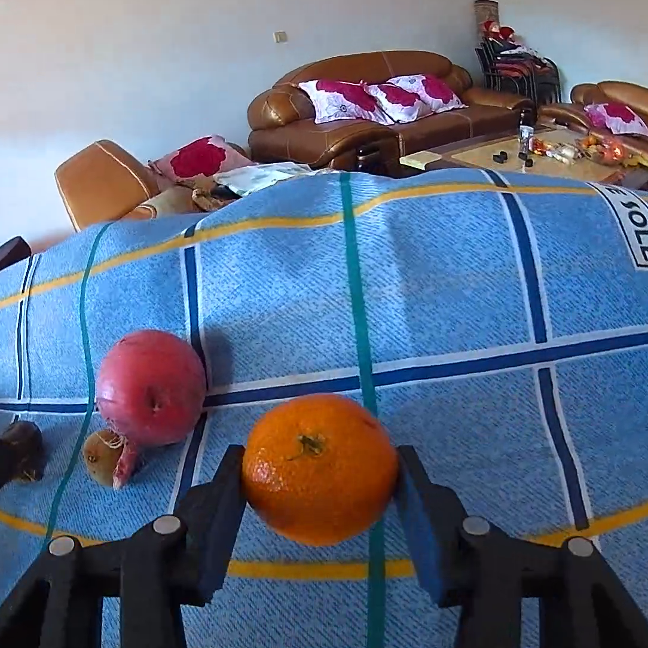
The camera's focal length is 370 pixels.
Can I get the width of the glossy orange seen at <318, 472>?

~4.3cm

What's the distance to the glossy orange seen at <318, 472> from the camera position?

~9.2cm

